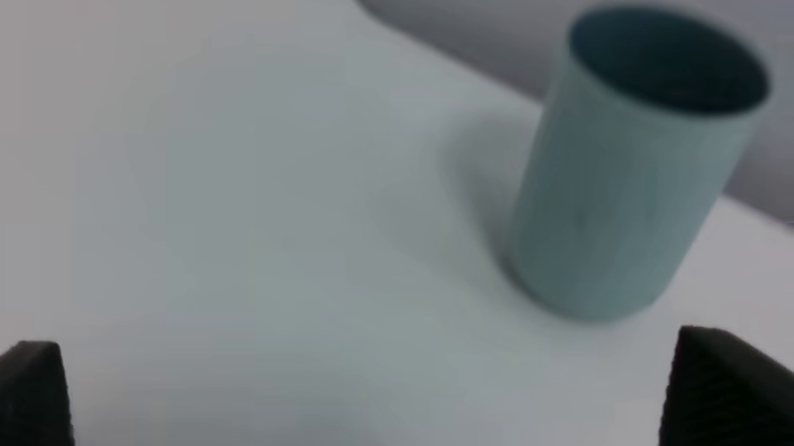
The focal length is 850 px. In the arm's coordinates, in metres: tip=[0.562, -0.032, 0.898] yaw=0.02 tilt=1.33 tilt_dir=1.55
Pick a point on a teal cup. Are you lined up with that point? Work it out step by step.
Teal cup: pixel (658, 96)
Going straight down, the gripper lands: below the image
Gap right in the image: about 0.130 m
Gap up in the image: about 0.204 m
Image right, in the arm's axes = (cos(yaw), sin(yaw)) = (cos(0.02), sin(0.02)) = (1.000, 0.020)
Image up, in the arm's axes = (-sin(yaw), cos(yaw)) = (-0.020, 1.000)
Move = gap right * image right + gap up * image up = 0.130 * (1.000, 0.020) + 0.204 * (-0.020, 1.000) = (0.126, 0.207) m
Target = tip + move = (0.562, -0.032) + (0.126, 0.207) = (0.688, 0.175) m
Length of the move = sqrt(0.126^2 + 0.207^2) = 0.242 m
Lined up (within 0.02 m)? 0.242 >= 0.02, so no
